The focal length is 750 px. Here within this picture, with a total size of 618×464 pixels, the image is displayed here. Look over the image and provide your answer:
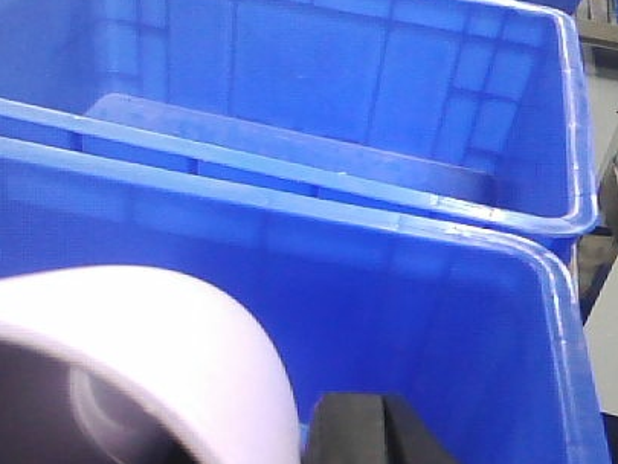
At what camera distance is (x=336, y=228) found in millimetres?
368

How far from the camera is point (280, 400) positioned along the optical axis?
115 millimetres

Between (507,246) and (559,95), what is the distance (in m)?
0.209

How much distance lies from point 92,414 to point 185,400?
82 millimetres

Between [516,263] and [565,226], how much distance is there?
4.5cm

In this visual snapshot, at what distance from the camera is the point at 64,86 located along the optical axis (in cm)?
66.5

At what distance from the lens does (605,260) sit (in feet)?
2.307

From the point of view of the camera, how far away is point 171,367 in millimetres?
87

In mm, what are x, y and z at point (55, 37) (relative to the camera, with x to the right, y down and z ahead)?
(-213, -164, 632)

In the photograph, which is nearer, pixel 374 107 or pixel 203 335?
pixel 203 335

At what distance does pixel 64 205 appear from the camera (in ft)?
1.273

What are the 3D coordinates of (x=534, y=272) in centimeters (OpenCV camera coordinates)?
(10.5, 1.9, 35.3)

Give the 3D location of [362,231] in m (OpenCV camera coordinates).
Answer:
(0.026, 0.000, 0.367)

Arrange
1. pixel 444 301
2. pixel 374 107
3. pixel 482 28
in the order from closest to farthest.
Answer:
pixel 444 301
pixel 482 28
pixel 374 107

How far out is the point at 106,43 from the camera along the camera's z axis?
2.338 ft

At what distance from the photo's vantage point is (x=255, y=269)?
1.284ft

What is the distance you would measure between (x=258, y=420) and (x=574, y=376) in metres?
0.233

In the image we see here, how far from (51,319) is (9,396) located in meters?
0.057

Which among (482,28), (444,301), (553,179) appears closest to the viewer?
(444,301)

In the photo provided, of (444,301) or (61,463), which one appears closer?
(61,463)

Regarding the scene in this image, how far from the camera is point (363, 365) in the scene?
16.48 inches

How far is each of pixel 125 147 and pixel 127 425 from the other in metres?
0.269

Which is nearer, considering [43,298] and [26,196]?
[43,298]
